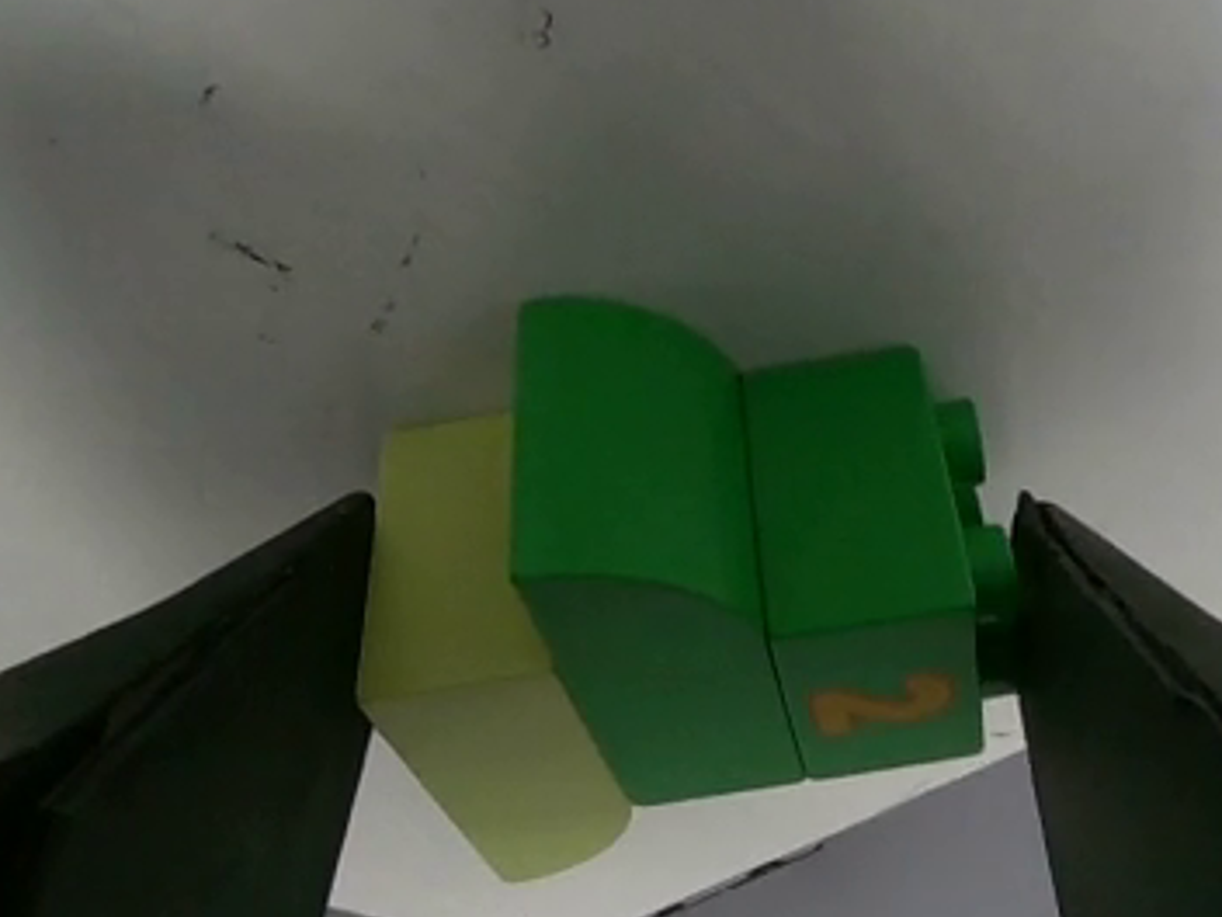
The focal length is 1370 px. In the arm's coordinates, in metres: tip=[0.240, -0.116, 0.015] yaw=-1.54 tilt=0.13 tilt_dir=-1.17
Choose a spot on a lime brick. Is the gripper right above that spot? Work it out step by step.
Lime brick: at (459, 665)
Going straight down, the gripper lands at: (696, 505)
Error right in the picture ≈ -0.024 m
Error up in the picture ≈ 0.008 m (measured parallel to the ground, though from here the point appears below the landing spot)
Picture right, in the arm's axes = (cos(yaw), sin(yaw)) = (cos(-1.54), sin(-1.54)) = (0.031, -1.000)
Picture up, in the arm's axes = (-sin(yaw), cos(yaw)) = (1.000, 0.031)
Move = error right × picture right + error up × picture up = -0.024 × (0.031, -1.000) + 0.008 × (1.000, 0.031) = (0.007, 0.024) m
New position = tip + move = (0.240, -0.116) + (0.007, 0.024) = (0.247, -0.092) m
Distance to move = √(0.007² + 0.024²) = 0.025 m
Lined up (within 0.02 m)? 0.025 ≥ 0.02, so no
